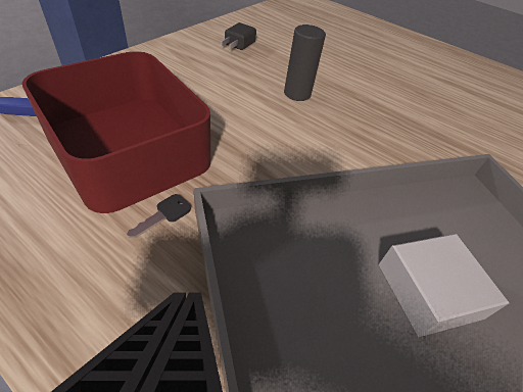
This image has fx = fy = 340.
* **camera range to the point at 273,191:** 25.9 cm
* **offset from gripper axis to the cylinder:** 7.0 cm right and 13.6 cm up
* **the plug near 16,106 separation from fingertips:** 30.3 cm
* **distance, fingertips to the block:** 16.4 cm
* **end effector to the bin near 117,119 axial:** 22.6 cm
